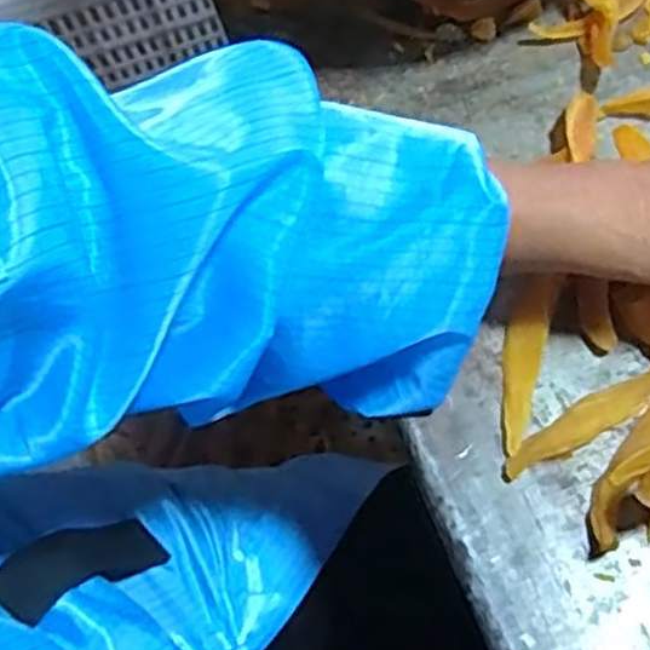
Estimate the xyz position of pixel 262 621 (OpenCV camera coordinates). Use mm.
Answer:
(-31, 162, 514)

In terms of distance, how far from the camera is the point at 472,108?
420 millimetres

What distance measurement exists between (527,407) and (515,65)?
179 mm

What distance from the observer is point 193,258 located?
282 millimetres

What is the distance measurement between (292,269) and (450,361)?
0.237 ft

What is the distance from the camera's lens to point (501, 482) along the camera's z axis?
13.74 inches

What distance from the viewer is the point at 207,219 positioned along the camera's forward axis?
278 millimetres

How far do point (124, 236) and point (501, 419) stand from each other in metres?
0.163

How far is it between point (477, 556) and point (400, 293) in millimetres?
108

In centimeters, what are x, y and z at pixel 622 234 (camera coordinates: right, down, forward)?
(10.8, -3.3, 30.8)

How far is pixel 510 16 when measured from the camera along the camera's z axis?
438 mm

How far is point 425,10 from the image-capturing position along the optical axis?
0.439m

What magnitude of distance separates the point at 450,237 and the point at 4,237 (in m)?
0.138

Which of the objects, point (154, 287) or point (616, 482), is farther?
point (616, 482)

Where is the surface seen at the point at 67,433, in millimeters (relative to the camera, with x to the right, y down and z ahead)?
(-79, 33, 301)

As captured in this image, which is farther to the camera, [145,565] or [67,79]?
[145,565]

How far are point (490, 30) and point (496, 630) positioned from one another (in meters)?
0.282

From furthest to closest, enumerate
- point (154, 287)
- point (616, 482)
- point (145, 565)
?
1. point (145, 565)
2. point (616, 482)
3. point (154, 287)

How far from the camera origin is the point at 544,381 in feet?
1.202

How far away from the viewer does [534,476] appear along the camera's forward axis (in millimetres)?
349

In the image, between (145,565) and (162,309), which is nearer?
(162,309)

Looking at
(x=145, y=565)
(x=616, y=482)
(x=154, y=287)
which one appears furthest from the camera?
(x=145, y=565)

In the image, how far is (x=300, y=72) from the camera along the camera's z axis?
324 mm
